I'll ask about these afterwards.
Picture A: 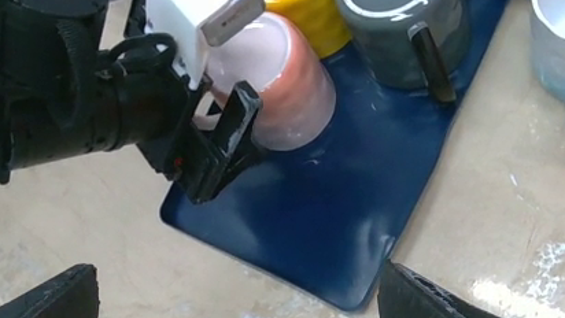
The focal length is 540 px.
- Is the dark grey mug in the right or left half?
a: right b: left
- a
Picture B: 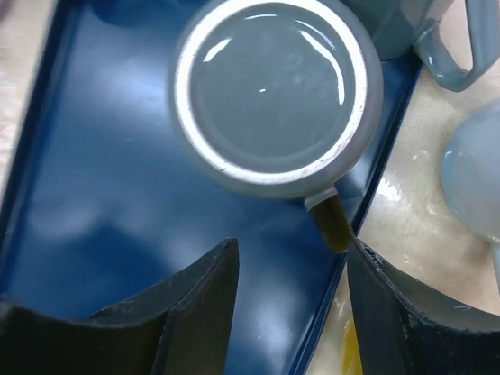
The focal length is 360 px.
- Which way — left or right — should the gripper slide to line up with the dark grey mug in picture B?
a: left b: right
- b
